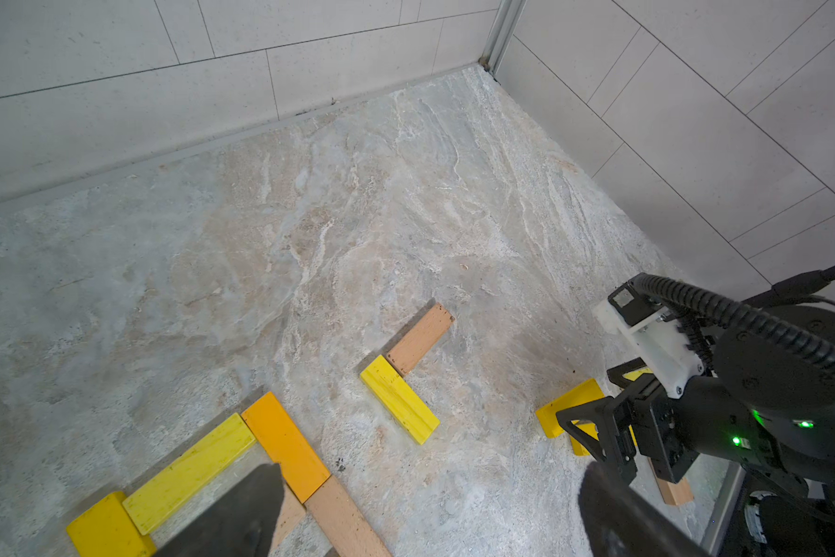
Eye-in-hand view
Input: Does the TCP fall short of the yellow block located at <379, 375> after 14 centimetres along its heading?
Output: yep
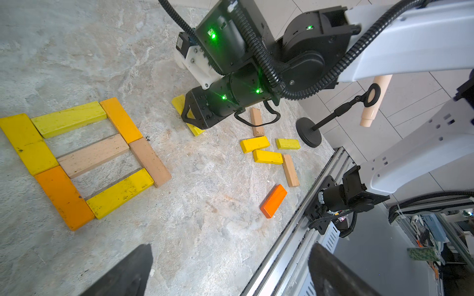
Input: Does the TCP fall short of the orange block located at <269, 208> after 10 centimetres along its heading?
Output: yep
